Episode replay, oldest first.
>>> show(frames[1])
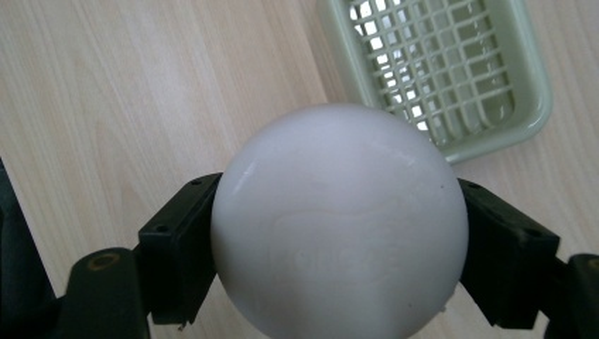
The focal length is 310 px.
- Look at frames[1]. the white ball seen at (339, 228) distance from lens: 66 mm
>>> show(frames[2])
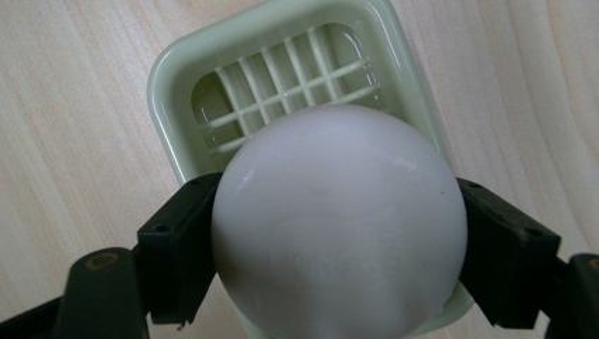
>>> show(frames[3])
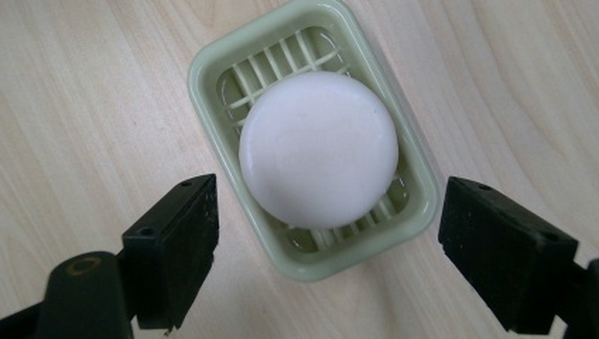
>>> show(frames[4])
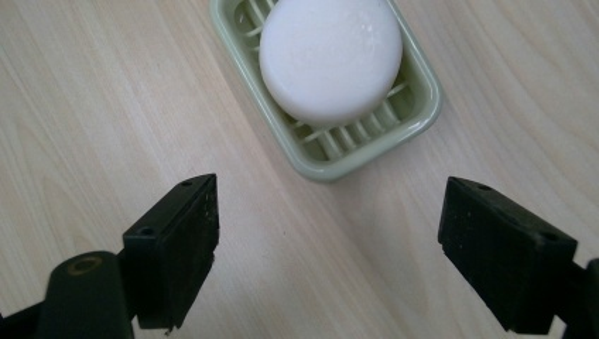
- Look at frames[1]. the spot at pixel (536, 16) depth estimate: 172 mm
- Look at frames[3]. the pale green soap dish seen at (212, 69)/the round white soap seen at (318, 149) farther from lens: the pale green soap dish
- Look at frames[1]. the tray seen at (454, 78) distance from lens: 161 mm
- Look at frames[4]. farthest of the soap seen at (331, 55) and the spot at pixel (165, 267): the soap seen at (331, 55)
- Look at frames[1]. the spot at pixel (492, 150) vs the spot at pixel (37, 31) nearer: the spot at pixel (492, 150)
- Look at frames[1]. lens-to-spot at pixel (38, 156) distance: 191 mm
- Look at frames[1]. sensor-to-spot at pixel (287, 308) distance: 71 mm
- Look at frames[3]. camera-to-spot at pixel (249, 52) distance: 148 mm
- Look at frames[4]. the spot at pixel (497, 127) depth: 178 mm
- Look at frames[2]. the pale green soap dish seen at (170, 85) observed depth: 98 mm
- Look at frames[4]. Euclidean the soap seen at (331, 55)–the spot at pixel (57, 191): 195 mm
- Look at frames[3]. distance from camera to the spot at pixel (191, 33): 175 mm
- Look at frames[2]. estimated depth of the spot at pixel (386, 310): 69 mm
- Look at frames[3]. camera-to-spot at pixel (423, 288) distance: 171 mm
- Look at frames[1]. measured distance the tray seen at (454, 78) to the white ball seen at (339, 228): 134 mm
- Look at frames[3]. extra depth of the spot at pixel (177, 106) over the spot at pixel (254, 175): 54 mm
